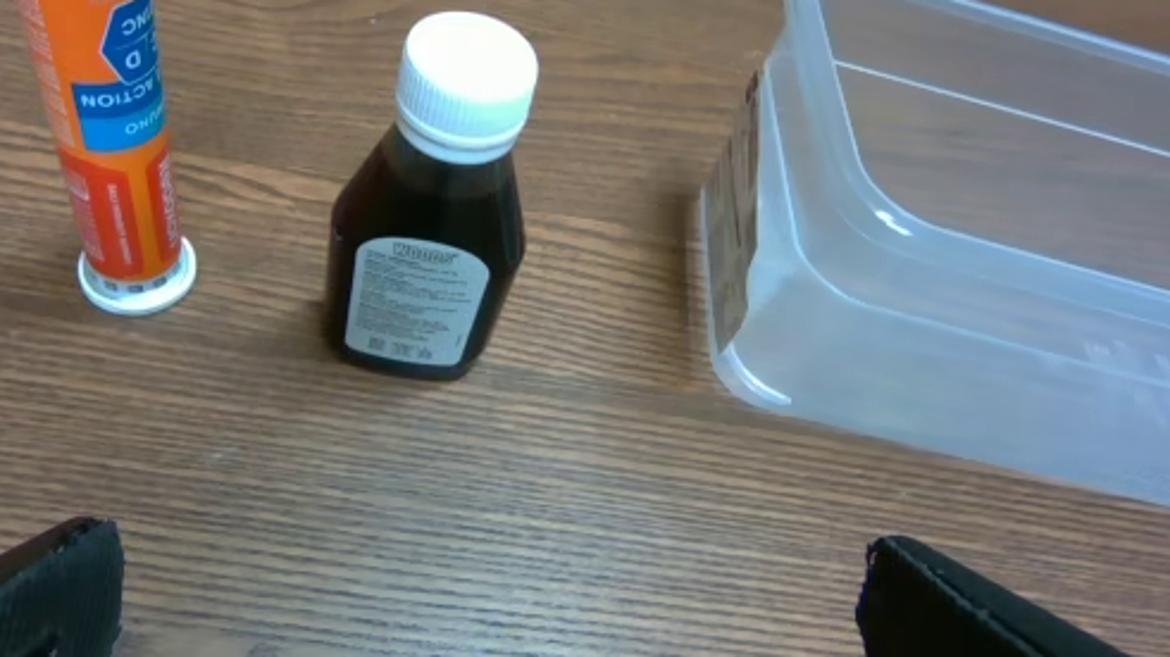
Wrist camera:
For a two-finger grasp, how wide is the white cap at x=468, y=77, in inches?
Approximately 1.1 in.
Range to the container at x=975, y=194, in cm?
Approximately 32.4 cm.
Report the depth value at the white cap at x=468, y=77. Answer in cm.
Approximately 16.0 cm.
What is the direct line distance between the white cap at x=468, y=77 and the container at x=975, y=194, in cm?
Approximately 26.7 cm.
